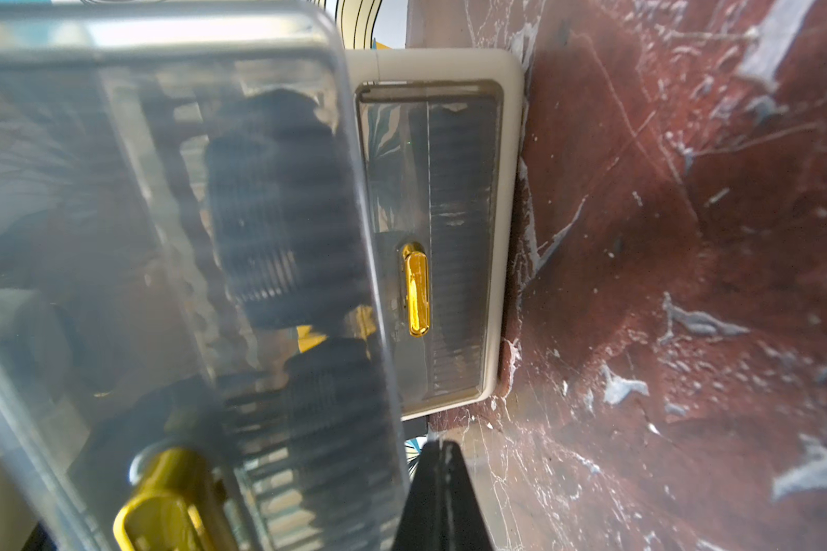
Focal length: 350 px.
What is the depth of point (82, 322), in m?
0.081
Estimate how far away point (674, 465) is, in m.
0.110
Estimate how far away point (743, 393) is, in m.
0.086
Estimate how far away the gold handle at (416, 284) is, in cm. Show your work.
True size ≈ 5.0 cm
Edges: (414, 242), (420, 336)
Apparent size = sqrt((420 - 414)^2 + (336 - 242)^2) = 94 px
Depth = focal length * true size / apparent size = 350 * 5.0 / 94 = 18.6 cm
